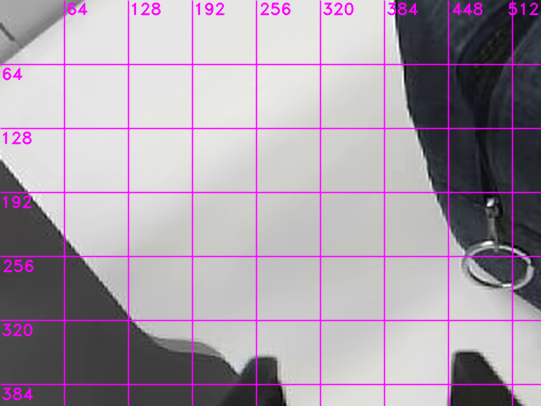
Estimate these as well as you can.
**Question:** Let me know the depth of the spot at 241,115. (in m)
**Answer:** 0.63 metres

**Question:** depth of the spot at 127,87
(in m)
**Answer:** 0.73 metres

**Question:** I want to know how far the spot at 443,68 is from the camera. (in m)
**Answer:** 0.29 metres

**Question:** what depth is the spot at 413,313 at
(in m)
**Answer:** 0.43 metres

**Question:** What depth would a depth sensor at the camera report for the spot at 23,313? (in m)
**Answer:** 0.97 metres

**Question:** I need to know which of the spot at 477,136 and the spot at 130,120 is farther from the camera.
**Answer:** the spot at 130,120

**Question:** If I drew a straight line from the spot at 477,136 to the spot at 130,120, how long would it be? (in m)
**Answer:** 0.45 metres

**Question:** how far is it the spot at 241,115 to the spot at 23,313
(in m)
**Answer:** 0.46 metres

